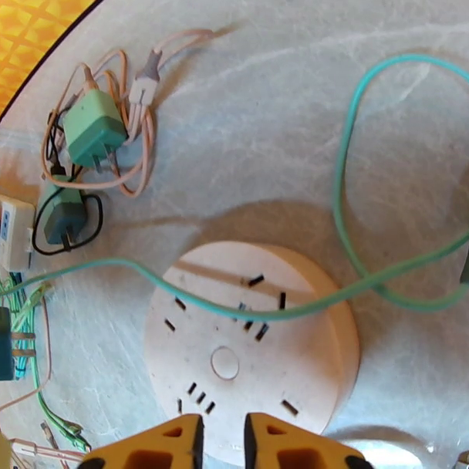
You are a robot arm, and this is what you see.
Measured against the claw, the white power strip at (11, 247) lies left.
With respect to the gripper tips, the lateral displacement of the socket at (221, 369) is 0.2cm left.
Along where the gripper points, the separation between its tips and the white power strip at (11, 247) is 21.8cm.
The fingertips would draw even with the socket at (221, 369) after a forward move of 3.6cm.
